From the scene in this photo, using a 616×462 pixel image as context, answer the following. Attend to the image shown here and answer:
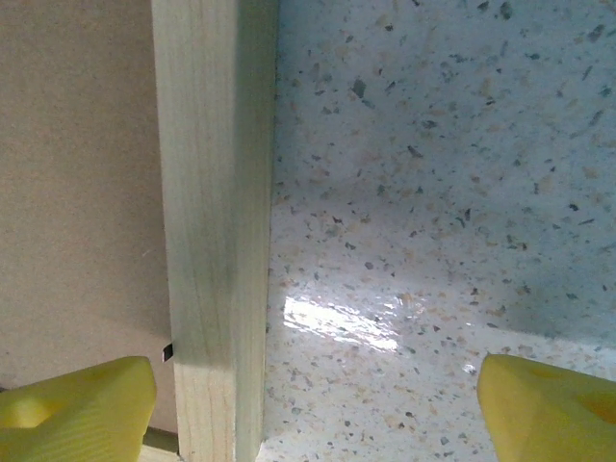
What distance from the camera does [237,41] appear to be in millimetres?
72

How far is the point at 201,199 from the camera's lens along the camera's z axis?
83mm

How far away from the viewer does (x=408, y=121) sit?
91mm

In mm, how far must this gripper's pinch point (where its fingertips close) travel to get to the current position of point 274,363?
33

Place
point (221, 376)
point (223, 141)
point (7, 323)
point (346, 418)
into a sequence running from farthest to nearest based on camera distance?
point (7, 323) → point (346, 418) → point (221, 376) → point (223, 141)

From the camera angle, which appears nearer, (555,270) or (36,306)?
(555,270)

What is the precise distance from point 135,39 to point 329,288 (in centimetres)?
8.6

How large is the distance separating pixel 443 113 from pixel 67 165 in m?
0.110

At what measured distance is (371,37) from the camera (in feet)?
0.284

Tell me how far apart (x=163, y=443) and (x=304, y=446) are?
0.053 meters

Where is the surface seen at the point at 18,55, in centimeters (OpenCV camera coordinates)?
(-8.4, -5.2, 10.8)

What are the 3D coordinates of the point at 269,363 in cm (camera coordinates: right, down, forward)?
(-1.3, 4.2, 12.3)

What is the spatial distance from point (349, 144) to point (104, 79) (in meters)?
0.071

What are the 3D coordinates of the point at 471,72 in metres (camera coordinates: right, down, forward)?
(0.037, -0.037, 0.084)

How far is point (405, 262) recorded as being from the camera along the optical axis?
102 millimetres

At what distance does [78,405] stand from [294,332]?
6.2 centimetres

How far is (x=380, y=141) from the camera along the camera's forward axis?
0.094m

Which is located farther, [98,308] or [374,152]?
[98,308]

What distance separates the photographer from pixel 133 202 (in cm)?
11.4

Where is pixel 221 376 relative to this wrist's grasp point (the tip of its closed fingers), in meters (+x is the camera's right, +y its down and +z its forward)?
(-0.025, 0.003, 0.006)

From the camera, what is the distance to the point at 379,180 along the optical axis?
0.097 meters

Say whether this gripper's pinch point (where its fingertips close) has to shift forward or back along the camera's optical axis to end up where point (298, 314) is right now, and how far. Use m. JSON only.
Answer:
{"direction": "forward", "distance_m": 0.022}

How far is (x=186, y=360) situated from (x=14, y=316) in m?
0.093

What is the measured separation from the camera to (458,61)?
8.4 centimetres

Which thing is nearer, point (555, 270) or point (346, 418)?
point (555, 270)

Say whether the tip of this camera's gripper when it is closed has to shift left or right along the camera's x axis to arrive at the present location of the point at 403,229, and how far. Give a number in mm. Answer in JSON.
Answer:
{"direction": "right", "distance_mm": 23}

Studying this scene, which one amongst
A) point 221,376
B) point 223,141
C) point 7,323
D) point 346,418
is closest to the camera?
point 223,141
